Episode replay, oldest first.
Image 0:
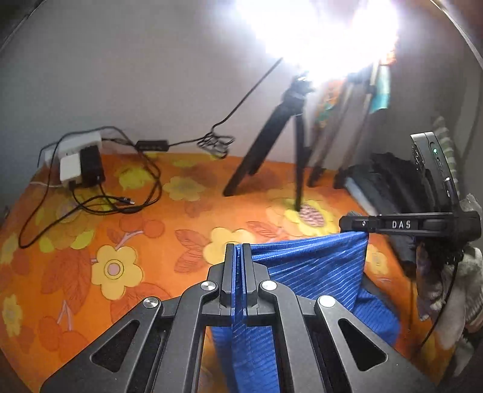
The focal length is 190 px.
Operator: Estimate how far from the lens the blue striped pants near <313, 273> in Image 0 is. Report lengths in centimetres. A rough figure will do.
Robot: 14 cm
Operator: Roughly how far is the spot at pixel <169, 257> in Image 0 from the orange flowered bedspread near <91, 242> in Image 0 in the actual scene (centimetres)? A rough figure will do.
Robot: 11 cm
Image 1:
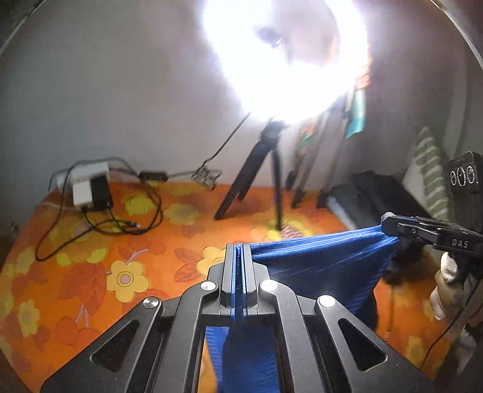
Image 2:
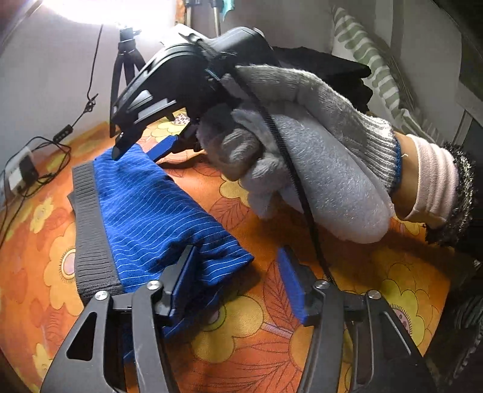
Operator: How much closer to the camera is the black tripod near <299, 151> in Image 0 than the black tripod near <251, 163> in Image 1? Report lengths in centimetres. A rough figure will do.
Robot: 5 cm
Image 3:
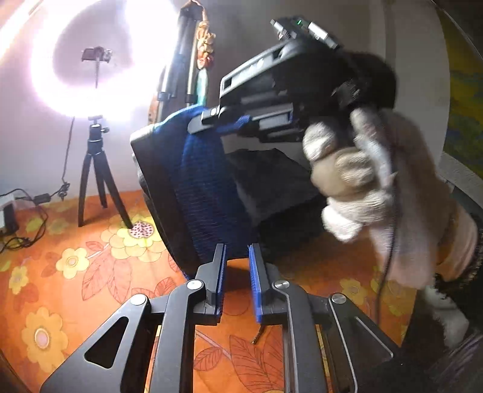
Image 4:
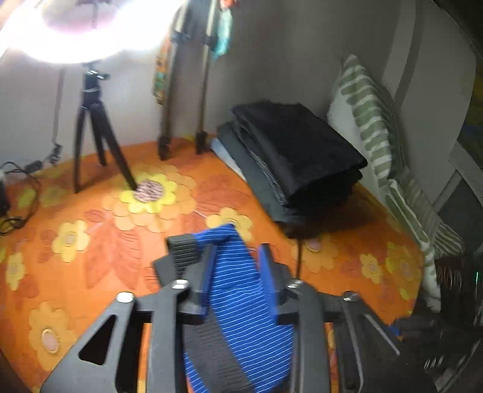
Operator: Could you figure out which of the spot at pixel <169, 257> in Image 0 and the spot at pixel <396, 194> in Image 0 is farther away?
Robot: the spot at pixel <396, 194> in Image 0
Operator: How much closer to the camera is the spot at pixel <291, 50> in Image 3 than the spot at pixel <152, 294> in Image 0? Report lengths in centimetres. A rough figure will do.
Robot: 8 cm
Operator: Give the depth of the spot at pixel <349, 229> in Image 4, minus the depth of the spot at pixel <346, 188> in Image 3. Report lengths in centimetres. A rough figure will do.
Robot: 23 cm
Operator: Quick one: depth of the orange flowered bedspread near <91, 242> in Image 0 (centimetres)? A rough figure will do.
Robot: 18 cm
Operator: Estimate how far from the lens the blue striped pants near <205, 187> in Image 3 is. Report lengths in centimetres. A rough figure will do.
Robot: 19 cm
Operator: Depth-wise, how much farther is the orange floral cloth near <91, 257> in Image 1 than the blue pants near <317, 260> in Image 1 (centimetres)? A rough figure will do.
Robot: 8 cm
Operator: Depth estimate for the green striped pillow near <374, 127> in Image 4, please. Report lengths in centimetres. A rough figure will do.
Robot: 48 cm
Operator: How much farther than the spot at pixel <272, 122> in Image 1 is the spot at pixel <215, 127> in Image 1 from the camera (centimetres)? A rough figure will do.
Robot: 11 cm
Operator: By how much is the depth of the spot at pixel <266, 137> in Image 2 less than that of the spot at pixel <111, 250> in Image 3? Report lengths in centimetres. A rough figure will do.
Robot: 16 cm
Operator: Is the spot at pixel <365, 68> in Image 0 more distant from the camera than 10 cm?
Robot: yes
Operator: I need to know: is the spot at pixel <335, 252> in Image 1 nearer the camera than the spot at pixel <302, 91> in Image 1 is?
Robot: yes
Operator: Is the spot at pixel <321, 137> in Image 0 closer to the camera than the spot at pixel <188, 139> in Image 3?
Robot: no
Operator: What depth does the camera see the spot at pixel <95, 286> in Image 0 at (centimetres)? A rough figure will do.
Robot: 14 cm
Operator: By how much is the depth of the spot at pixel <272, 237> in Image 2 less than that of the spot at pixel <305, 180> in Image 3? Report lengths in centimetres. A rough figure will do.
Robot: 19 cm
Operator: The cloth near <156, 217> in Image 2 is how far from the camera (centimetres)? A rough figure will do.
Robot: 13 cm
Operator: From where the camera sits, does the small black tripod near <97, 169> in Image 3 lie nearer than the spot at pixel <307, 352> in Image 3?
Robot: no
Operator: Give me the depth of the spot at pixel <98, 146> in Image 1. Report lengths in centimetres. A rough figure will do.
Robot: 32 cm
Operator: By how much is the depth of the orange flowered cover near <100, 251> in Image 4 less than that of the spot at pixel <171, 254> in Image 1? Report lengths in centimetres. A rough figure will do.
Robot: 7 cm
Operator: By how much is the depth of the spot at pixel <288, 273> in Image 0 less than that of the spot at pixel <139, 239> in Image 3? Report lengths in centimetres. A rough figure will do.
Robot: 17 cm
